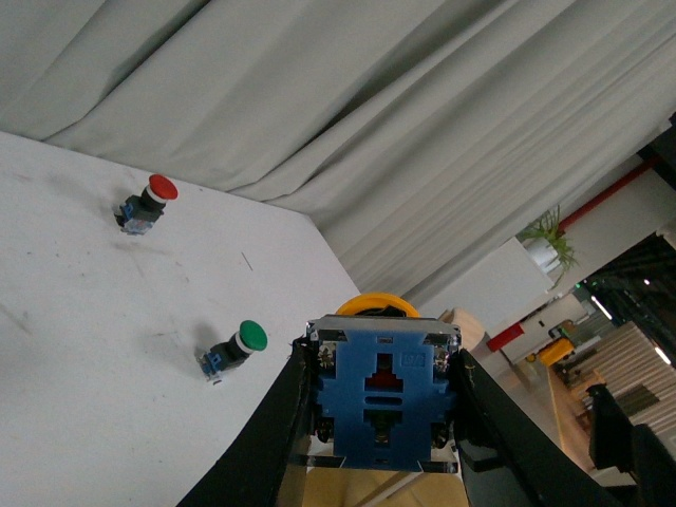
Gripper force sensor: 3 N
(1) How much more distant than pixel <226, 394> is pixel <228, 86>, in inches? Roughly is fine.
Solution: Pixel <228, 86> is farther by 3 inches.
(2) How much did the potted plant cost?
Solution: I can't tell from the photo.
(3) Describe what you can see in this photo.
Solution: Two push buttons, one with a red cap and one with a green cap, lie on a white tabletop, while a blue and black part with a yellow ring behind it is close to the camera between dark gripper fingers. A pale grey curtain hangs behind the table. On the right, the view opens onto a room with a potted plant and some lights.
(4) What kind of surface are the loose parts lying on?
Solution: They are lying on a white tabletop with some dark smudges.
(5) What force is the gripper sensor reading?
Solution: The gripper force sensor reads 3 N.
(6) How far apart are the point at <382, 393> and pixel <627, 47> in real space, point to point, in inches? Roughly is fine.
Solution: The distance is about 51 inches.
